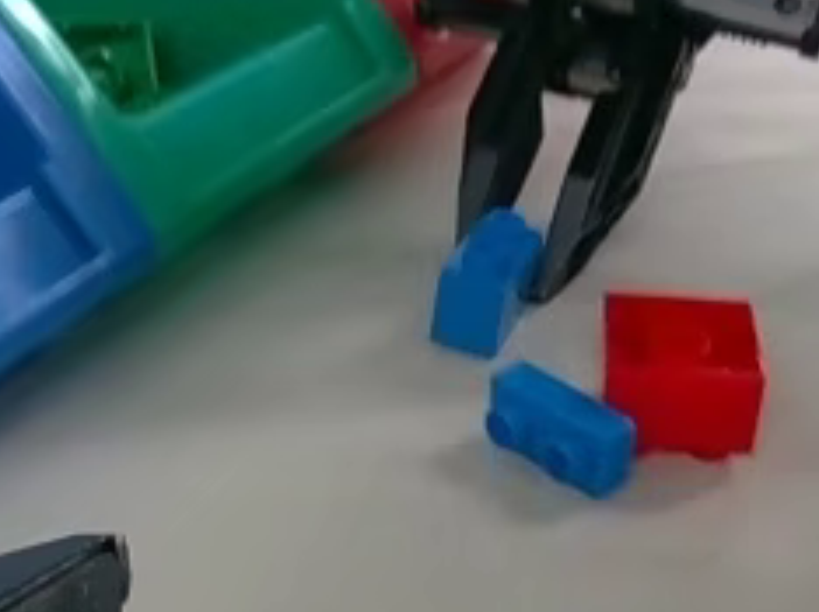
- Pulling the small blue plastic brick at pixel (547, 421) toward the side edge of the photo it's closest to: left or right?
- right
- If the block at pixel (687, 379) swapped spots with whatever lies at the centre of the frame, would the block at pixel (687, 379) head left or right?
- left
